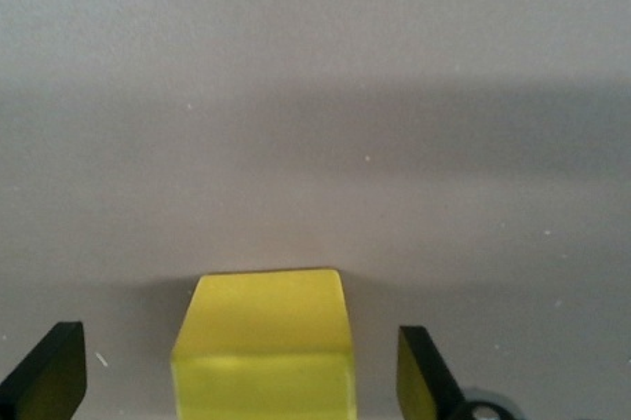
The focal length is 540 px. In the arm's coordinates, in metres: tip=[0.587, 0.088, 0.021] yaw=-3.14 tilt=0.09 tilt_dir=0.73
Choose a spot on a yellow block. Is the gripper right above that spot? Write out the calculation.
Yellow block: at (261, 357)
Going straight down, the gripper lands at: (246, 339)
Gap right in the image ≈ 0.007 m
Gap up in the image ≈ 0.006 m (measured parallel to the ground, though from here the point appears below the landing spot)
Image right, in the arm's axes = (cos(yaw), sin(yaw)) = (cos(-3.14), sin(-3.14)) = (-1.000, -0.002)
Image up, in the arm's axes = (-sin(yaw), cos(yaw)) = (0.002, -1.000)
Move = gap right × image right + gap up × image up = 0.007 × (-1.000, -0.002) + 0.006 × (0.002, -1.000) = (-0.007, -0.006) m
Goal = tip + move = (0.587, 0.088) + (-0.007, -0.006) = (0.580, 0.082) m
Distance to move = √((-0.007)² + (-0.006)²) = 0.009 m
Lined up (within 0.02 m)? 0.009 < 0.02, so yes
